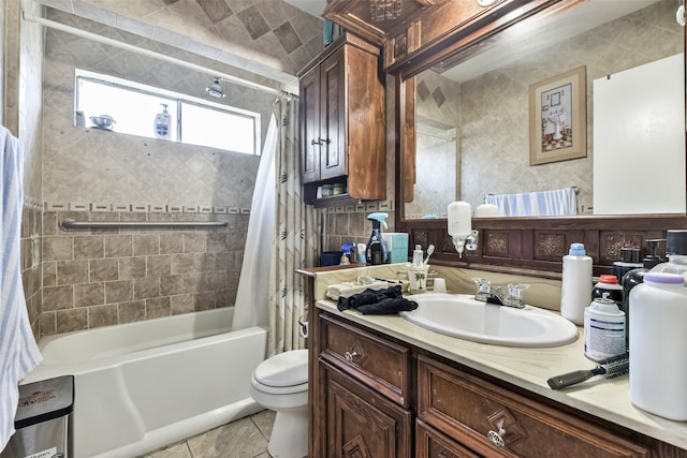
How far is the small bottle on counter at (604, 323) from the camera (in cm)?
60.8
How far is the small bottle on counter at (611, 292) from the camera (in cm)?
69.4
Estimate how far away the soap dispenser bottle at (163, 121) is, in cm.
228.5
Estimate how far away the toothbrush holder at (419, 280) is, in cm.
130.0
